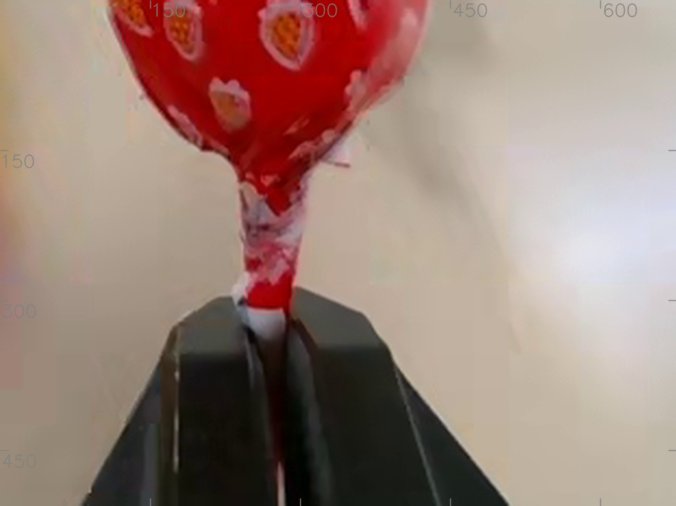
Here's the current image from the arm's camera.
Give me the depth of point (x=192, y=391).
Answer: 7.2 cm
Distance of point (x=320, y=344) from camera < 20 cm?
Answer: yes
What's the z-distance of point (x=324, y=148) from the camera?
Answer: 8.3 cm
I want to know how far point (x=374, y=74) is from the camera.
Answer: 8.0 cm
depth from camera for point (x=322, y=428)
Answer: 7.0 cm
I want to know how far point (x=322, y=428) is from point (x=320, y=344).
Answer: 1.2 cm
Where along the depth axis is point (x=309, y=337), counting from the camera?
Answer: 8.2 cm
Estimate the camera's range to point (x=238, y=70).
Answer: 7.6 cm
